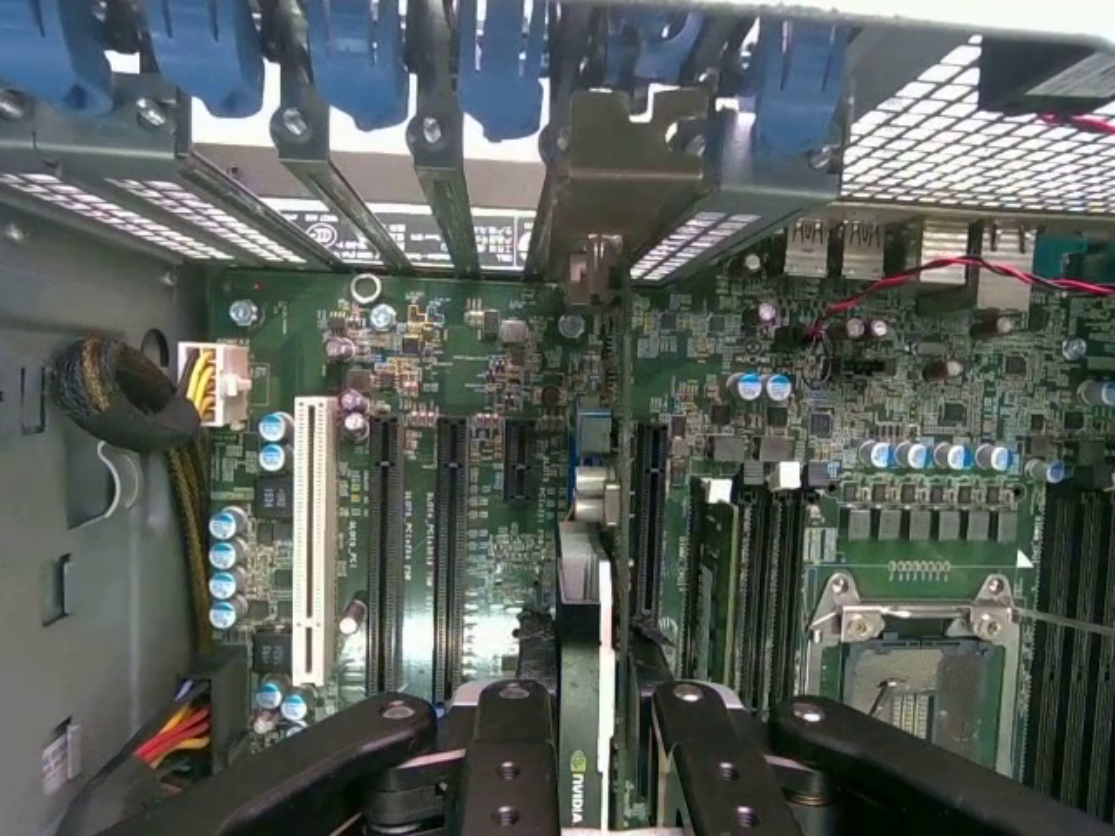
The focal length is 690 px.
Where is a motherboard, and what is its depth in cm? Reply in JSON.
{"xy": [807, 483], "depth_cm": 20.7}
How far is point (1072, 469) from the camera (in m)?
0.229
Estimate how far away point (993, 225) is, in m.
0.192
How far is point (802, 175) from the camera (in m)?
0.108
